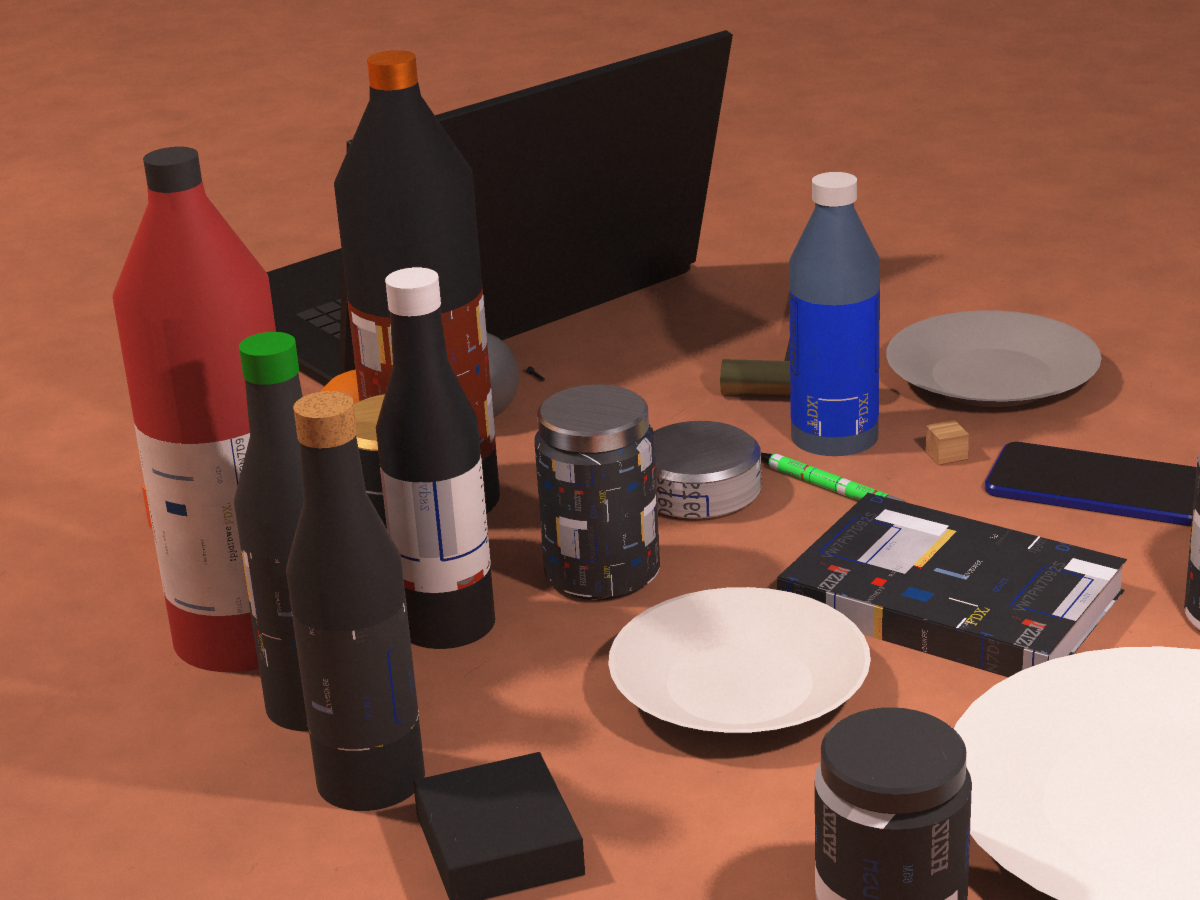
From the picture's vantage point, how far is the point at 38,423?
1.579 m

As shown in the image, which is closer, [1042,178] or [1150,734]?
[1150,734]

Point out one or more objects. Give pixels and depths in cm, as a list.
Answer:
- bottle (192,401): 118.2 cm
- can (705,470): 138.7 cm

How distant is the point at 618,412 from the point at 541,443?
51 millimetres

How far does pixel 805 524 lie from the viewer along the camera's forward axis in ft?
4.551

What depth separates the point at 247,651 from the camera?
126.2 cm

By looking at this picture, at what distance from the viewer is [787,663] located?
4.059 ft

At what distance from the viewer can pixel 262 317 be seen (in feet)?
3.903

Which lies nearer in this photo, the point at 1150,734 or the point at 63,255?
the point at 1150,734

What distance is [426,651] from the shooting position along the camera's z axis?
127.6cm

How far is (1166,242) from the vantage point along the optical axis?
69.73 inches

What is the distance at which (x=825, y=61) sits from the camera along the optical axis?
225.2cm

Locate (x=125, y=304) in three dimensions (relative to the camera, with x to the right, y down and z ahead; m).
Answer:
(-0.263, -0.081, 1.172)

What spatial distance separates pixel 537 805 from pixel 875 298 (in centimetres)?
49.0

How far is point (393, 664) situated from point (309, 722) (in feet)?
0.208

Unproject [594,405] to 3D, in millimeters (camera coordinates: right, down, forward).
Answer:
(-3, -27, 1292)

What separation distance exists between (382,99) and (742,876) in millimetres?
528
